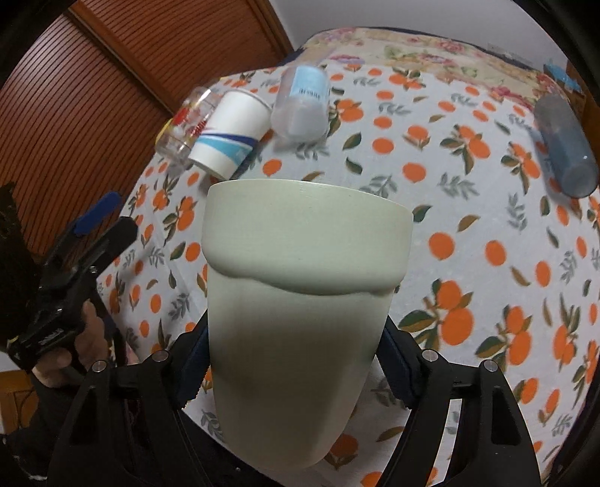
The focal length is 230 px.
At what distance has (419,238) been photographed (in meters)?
0.151

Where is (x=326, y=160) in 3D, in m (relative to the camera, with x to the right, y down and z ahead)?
(0.030, -0.081, 0.201)

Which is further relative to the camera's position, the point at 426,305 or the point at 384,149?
the point at 384,149

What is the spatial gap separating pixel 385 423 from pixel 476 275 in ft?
0.400

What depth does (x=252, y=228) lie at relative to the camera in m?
0.069

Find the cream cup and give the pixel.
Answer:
(300,318)

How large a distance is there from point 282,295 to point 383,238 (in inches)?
1.47

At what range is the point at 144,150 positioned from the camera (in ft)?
2.110

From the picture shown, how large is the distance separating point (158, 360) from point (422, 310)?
0.153 meters

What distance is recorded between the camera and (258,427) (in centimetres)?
7.9

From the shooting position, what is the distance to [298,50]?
2.645 ft

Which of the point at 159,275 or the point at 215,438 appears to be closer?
the point at 215,438

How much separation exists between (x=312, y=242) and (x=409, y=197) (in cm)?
13.5

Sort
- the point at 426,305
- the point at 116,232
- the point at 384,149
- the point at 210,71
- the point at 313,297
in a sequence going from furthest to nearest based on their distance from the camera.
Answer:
1. the point at 210,71
2. the point at 384,149
3. the point at 426,305
4. the point at 116,232
5. the point at 313,297

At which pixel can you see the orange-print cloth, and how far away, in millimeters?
[468, 244], 135 millimeters

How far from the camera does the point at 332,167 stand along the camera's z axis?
0.197 metres

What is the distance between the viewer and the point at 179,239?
0.234 meters

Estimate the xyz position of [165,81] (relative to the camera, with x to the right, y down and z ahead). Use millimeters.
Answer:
(-451, -585, 554)

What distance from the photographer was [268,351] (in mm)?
74
